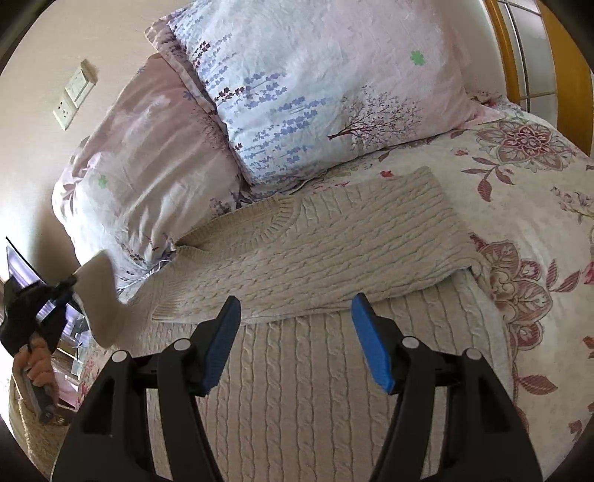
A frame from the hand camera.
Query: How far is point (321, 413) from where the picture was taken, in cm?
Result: 13.3 cm
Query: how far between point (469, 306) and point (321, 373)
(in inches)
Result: 4.9 in
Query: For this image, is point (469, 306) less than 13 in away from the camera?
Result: Yes
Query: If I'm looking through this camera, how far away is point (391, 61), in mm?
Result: 205 mm
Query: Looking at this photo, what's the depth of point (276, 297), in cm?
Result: 22.8 cm
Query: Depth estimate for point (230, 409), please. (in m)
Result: 0.162 m
